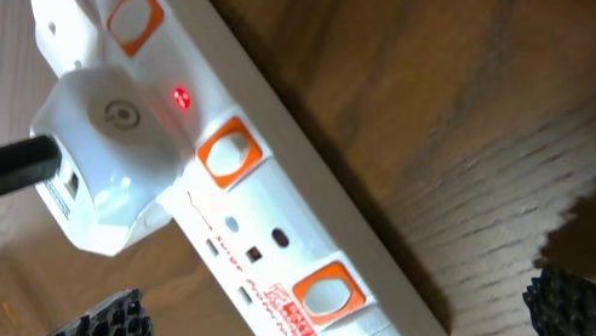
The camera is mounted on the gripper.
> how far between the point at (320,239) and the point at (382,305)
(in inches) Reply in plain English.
Straight-line distance, the point at (320,239) to the point at (382,305): 1.1 in.
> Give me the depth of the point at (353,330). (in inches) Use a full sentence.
Looking through the camera, the point at (353,330) is about 4.7 in away.
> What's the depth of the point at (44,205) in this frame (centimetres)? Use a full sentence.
In this image, the depth of the point at (44,205) is roughly 39.7 cm.
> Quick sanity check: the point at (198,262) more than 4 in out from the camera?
yes
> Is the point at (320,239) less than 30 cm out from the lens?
yes
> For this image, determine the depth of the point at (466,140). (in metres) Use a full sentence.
The range from the camera to the point at (466,140) is 0.097 m.
